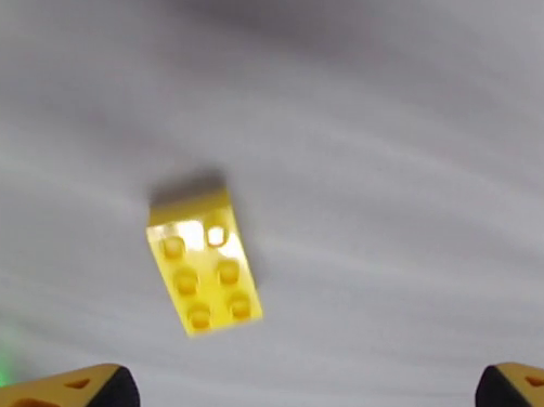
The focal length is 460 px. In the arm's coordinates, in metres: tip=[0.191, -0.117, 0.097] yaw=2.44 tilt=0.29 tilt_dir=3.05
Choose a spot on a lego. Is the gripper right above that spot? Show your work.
Lego: pixel (204, 262)
Going straight down, the gripper lands at: (247, 254)
Offset right in the picture ≈ -0.016 m
Offset up in the picture ≈ -0.002 m
Picture right, in the arm's axes = (cos(yaw), sin(yaw)) = (cos(2.44), sin(2.44)) = (-0.764, 0.645)
Picture up, in the arm's axes = (-sin(yaw), cos(yaw)) = (-0.645, -0.764)
Move = offset right · picture right + offset up · picture up = -0.016 · (-0.764, 0.645) + (-0.002) · (-0.645, -0.764) = (0.014, -0.009) m
Target = tip + move = (0.191, -0.117) + (0.014, -0.009) = (0.205, -0.126) m
Distance to move = √(0.014² + (-0.009)²) = 0.017 m
Lined up (within 0.02 m)? 0.017 < 0.02, so yes
